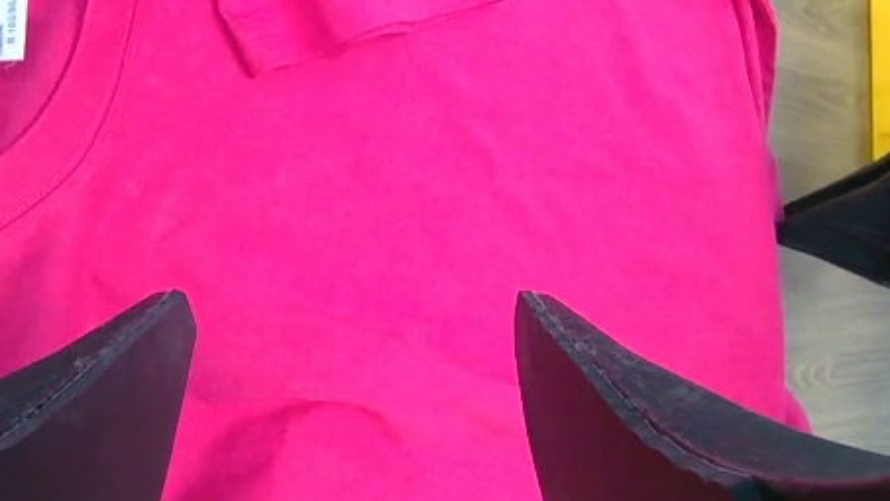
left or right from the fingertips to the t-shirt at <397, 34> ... Right.
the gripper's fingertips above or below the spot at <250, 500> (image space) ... Above.
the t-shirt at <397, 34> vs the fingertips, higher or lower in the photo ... Higher.
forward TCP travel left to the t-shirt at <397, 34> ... 203 millimetres.
